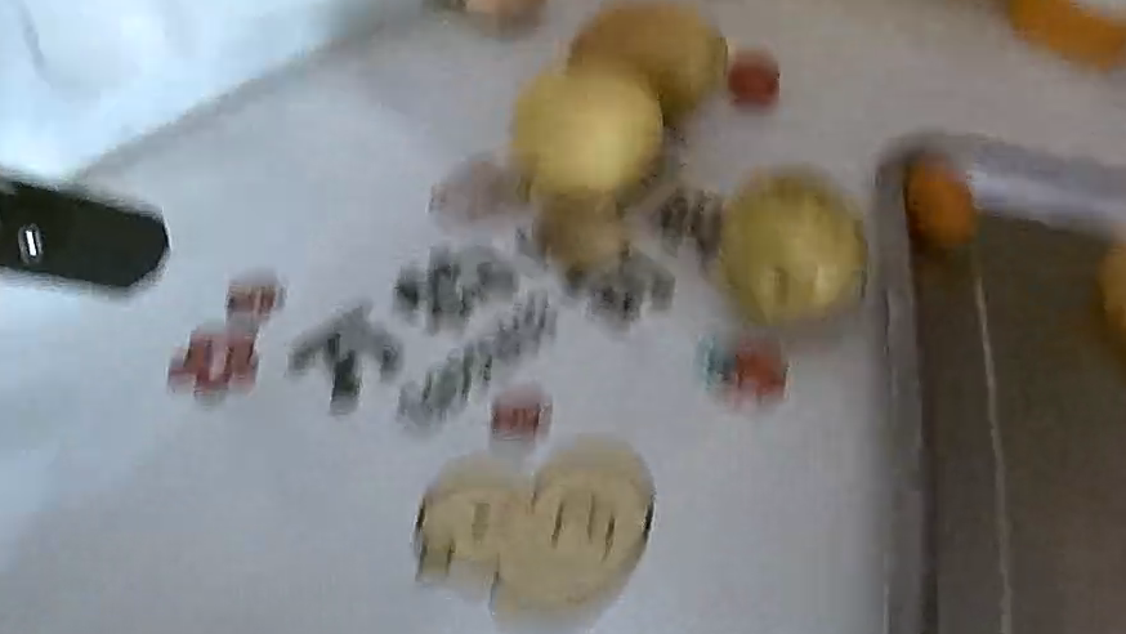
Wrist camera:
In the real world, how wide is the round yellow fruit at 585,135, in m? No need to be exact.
0.06 m

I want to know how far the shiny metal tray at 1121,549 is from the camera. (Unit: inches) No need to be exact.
10 in

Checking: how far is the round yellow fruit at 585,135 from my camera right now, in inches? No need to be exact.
13 in

